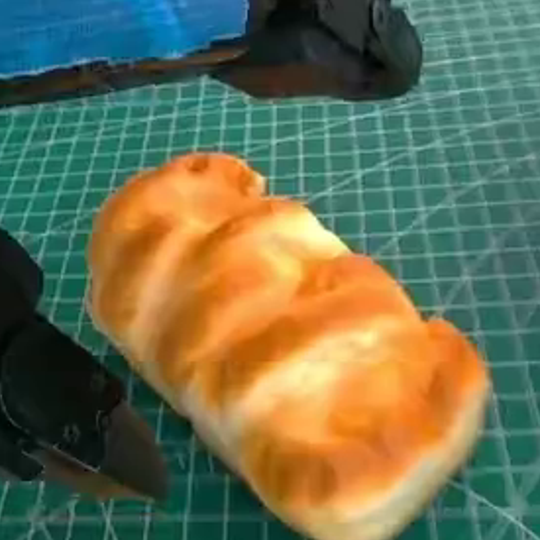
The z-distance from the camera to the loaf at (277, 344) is 16.4 cm.
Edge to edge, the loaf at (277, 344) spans 5.4 cm.
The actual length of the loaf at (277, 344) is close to 10.5 cm.
